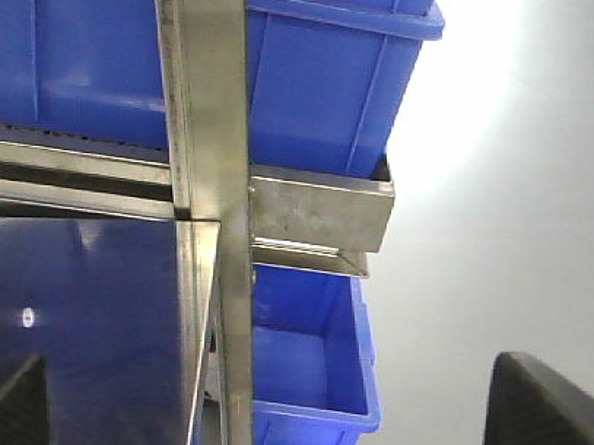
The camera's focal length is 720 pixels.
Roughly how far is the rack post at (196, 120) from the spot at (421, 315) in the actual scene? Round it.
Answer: 122 centimetres
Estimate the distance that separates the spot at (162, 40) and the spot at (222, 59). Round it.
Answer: 5 centimetres
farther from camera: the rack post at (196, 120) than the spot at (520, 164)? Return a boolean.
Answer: False
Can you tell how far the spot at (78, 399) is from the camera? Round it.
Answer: 44 centimetres
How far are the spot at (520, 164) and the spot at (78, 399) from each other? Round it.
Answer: 200 centimetres
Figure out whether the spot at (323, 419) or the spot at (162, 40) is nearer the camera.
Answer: The spot at (162, 40)
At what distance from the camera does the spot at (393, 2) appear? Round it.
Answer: 60 centimetres
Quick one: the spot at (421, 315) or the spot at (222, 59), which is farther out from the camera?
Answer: The spot at (421, 315)
